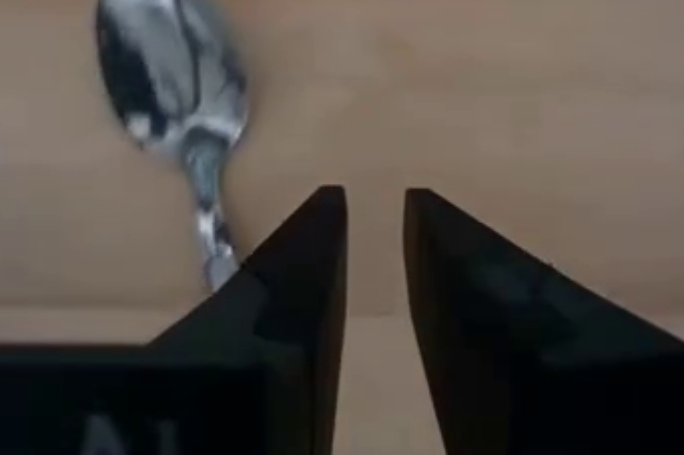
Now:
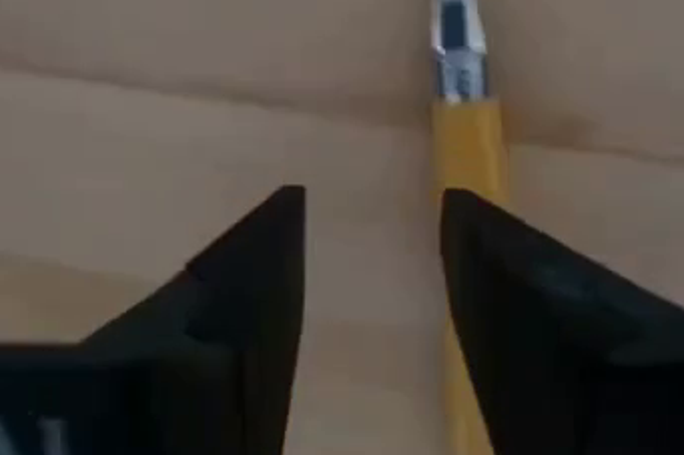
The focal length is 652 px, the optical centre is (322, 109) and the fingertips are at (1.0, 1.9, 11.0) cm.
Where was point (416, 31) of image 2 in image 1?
[187, 243]
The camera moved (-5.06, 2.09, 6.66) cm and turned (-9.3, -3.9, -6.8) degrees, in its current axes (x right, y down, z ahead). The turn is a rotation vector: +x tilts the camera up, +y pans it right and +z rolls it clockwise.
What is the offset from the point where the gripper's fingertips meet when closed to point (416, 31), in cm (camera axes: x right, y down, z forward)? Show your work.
In image 1: (187, 243)
Lens distortion: small
With the camera's turn undone = (187, 243) rotated by (9.3, 3.9, 6.8) degrees = (226, 121)
Disparity in x = 226 - 416 = -190 px
Pixels from centre = 226 - 322 = -96 px
Depth = (focal length * move right - pixels from centre * move ahead) / disparity = (652 * (-5.06) - (-96) * 6.66) / (-190) = (-3299.12 - (-639.36)) / (-190) = -2659.76 / (-190) = 14.0 cm
Right of the camera = (x - centre x) * depth / focal length = (416 - 322) * 14.0 / 652 = 2.0 cm
Down from the camera = (y - centre y) * depth / focal length = (31 - 109) * 14.0 / 652 = -1.7 cm
Offset = (right, down, depth) - fingertips = (2.0, -1.7, 14.0) - (1.0, 1.9, 11.0) = (1.0, -3.6, 3.0) cm
Between the fingers? no
